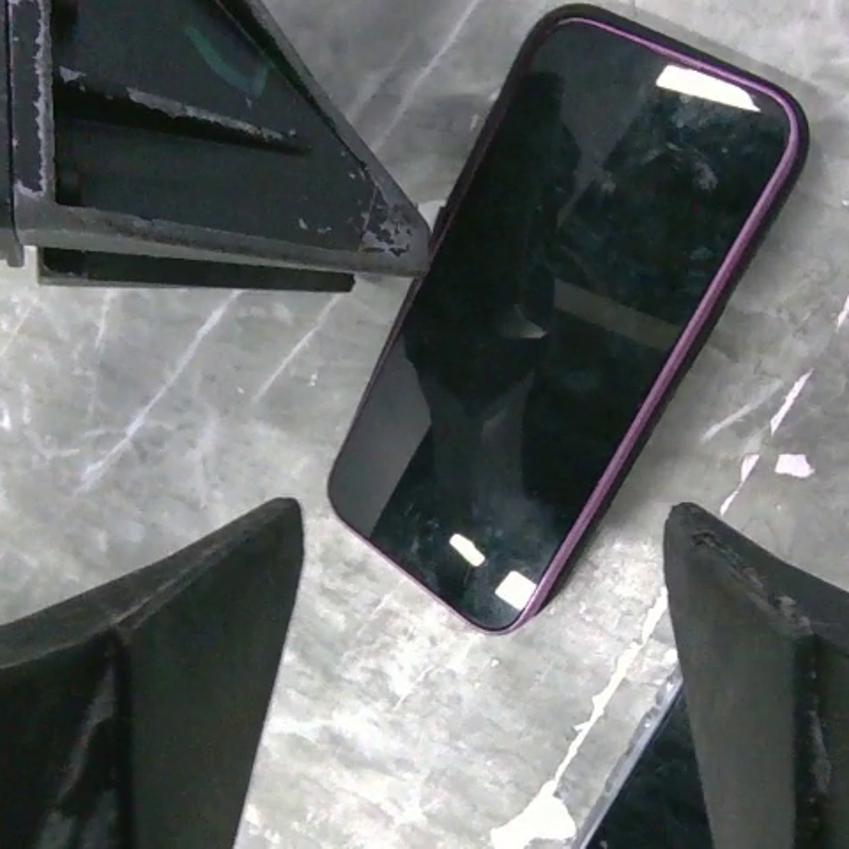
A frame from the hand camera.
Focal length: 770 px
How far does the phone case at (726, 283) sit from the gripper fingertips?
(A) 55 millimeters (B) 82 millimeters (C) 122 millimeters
(B)
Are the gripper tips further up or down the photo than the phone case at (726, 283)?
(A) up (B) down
(B)
